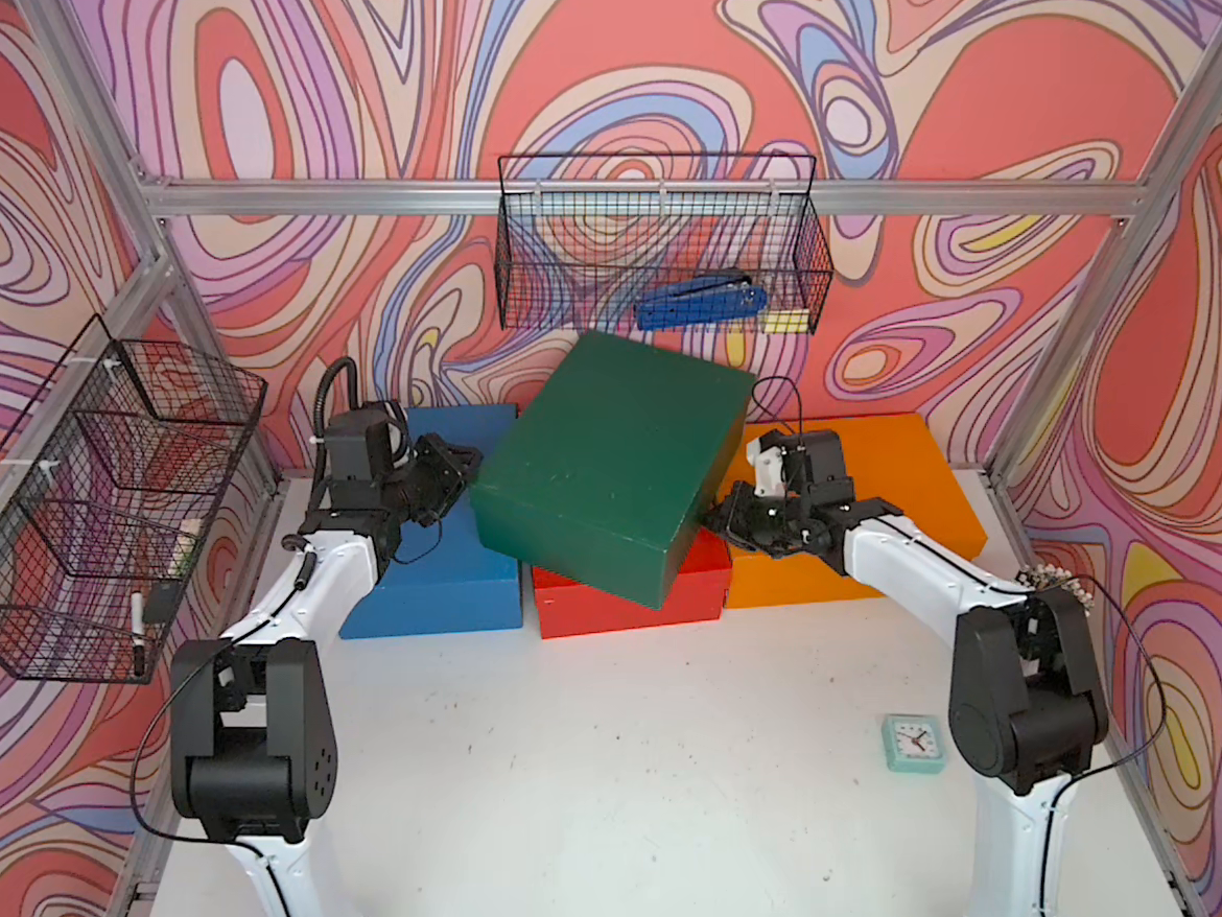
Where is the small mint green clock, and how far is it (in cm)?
(914, 749), 91.1 cm
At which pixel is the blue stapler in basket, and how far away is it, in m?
(706, 299), 0.831 m
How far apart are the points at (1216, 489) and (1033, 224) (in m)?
0.39
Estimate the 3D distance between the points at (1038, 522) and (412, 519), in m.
0.96
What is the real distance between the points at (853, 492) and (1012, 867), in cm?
37.1
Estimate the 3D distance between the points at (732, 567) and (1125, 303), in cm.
60.4
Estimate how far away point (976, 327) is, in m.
1.08
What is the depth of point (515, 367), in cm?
112.0
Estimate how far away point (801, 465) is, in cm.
80.4
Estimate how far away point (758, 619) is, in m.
1.05
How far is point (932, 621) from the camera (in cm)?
63.5
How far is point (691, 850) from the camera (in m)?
0.86
